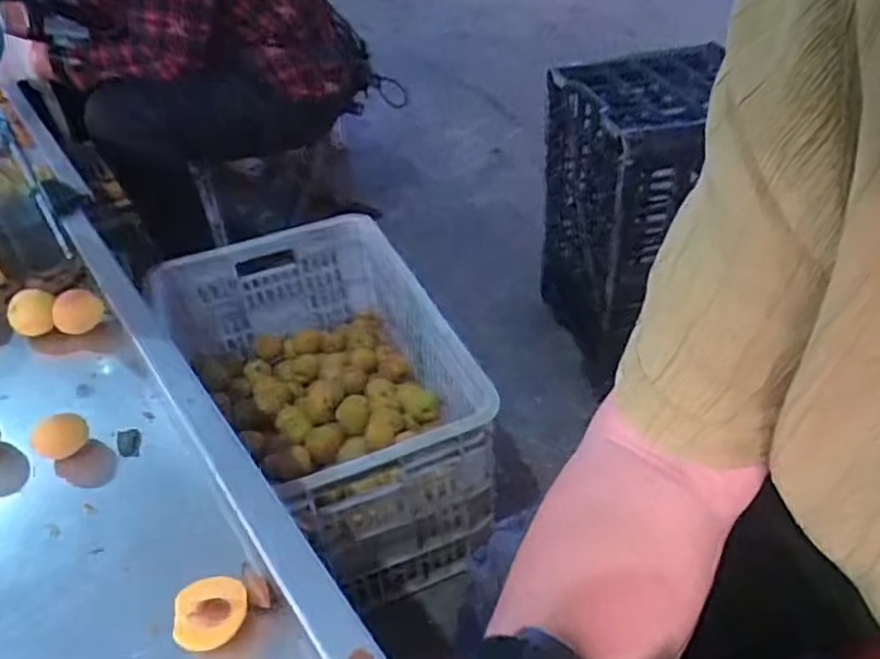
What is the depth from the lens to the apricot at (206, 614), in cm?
43.0
